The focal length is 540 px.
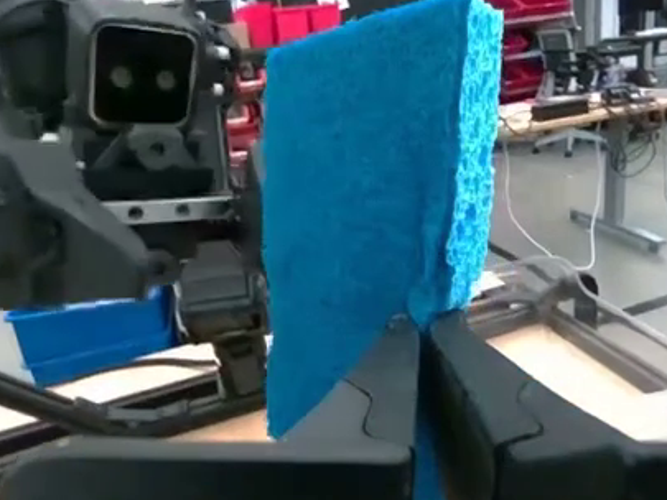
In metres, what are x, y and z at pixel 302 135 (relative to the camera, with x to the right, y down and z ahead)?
(-0.007, -0.027, 0.126)

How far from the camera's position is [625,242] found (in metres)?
2.83

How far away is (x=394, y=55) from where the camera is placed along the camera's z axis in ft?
0.35

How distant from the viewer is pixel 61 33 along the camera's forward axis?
0.834 ft

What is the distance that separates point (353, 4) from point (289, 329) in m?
5.06

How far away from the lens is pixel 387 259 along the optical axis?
0.11 meters

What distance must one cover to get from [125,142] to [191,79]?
4.1 cm

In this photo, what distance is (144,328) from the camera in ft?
6.70

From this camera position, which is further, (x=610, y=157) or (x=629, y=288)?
(x=610, y=157)

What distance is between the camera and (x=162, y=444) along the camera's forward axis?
1.44 inches

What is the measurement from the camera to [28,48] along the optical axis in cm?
25.4

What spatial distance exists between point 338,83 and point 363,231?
0.03 m

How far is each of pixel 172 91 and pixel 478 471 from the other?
0.707ft

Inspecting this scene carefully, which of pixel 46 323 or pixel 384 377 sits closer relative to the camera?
pixel 384 377

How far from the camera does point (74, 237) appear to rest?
0.17 metres

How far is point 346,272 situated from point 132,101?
15.6 centimetres

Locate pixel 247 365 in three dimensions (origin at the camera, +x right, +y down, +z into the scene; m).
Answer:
(-0.090, 0.122, 0.569)

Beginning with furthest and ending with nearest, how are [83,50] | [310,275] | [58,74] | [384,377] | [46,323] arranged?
[46,323]
[58,74]
[83,50]
[310,275]
[384,377]

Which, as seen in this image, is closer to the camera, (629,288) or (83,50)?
(83,50)

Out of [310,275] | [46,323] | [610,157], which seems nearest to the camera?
[310,275]

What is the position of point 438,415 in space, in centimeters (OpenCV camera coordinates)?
(1.7, 2.7, 8.6)

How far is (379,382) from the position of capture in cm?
7.3

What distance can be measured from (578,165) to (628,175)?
1.57 metres
